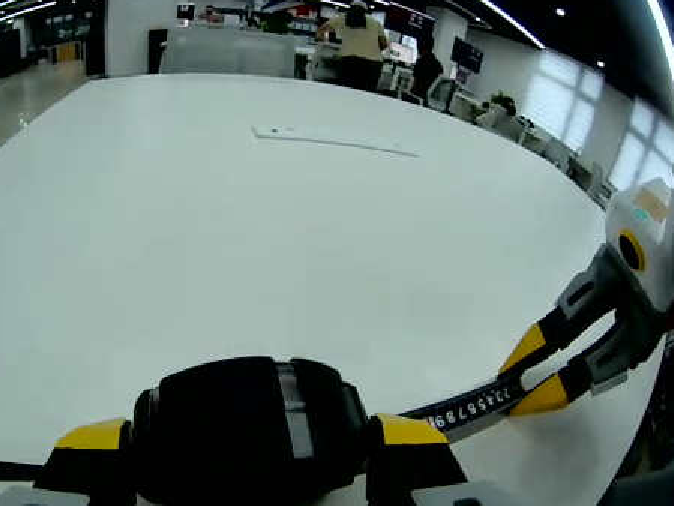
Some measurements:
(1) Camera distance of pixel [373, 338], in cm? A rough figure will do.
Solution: 20 cm
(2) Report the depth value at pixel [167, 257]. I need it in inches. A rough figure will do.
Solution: 8 in
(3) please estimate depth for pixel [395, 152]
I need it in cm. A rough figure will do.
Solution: 48 cm
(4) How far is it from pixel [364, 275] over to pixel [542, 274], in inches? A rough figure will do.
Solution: 10 in
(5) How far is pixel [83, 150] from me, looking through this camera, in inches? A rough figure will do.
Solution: 12 in
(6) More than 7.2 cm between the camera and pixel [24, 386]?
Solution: yes
